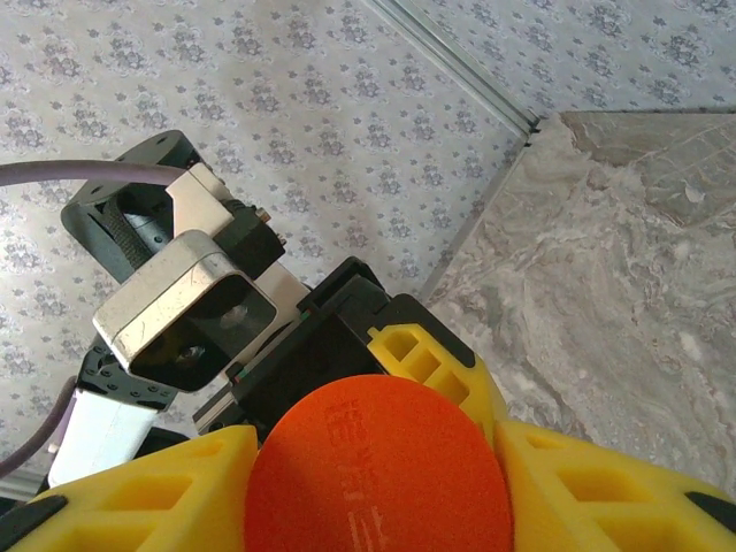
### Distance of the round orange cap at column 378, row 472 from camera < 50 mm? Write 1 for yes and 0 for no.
0

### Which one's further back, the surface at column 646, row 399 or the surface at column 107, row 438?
The surface at column 646, row 399

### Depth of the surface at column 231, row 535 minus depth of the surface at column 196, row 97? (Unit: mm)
-621 mm

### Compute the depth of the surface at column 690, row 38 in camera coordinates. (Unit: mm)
456 mm

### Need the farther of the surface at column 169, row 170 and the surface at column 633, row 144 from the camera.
The surface at column 633, row 144

